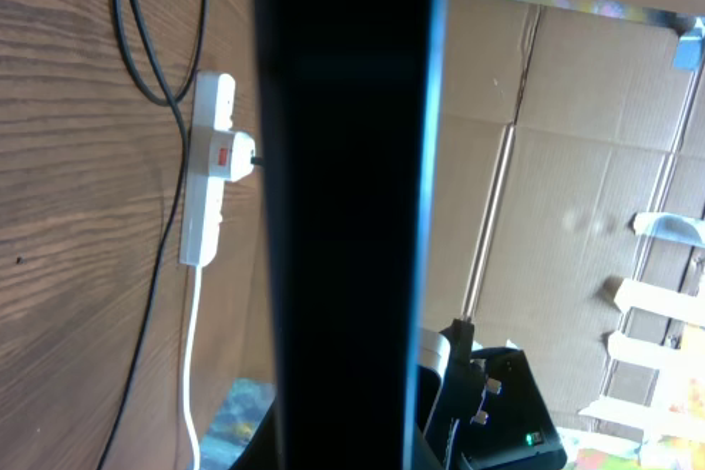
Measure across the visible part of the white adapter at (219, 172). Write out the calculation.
True size ~ 20.1 cm
Opposite edges: (211, 260), (229, 76)
Apparent size = sqrt((229 - 211)**2 + (260 - 76)**2) = 185 px
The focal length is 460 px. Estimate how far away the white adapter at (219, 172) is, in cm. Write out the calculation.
Distance from the camera = focal length * true size / apparent size = 460 * 20.1 / 185 = 50.0 cm
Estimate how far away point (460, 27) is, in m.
0.83
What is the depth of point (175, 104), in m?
0.41
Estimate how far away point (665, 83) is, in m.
0.82
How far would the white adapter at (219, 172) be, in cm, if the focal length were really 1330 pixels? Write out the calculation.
Distance from the camera = focal length * true size / apparent size = 1330 * 20.1 / 185 = 144.5 cm
